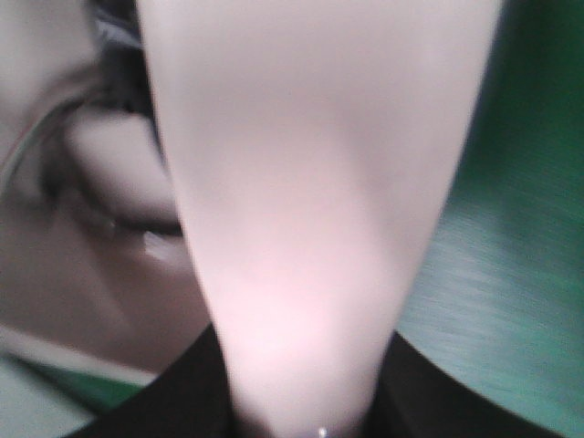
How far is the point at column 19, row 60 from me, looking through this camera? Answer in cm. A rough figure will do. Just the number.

16

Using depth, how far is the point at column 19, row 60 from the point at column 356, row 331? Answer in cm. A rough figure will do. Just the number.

15

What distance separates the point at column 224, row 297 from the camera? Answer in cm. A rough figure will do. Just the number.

8

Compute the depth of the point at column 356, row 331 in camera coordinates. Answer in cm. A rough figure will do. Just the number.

9

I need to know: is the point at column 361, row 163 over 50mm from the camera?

Yes.

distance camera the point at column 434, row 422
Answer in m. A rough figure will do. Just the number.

0.06

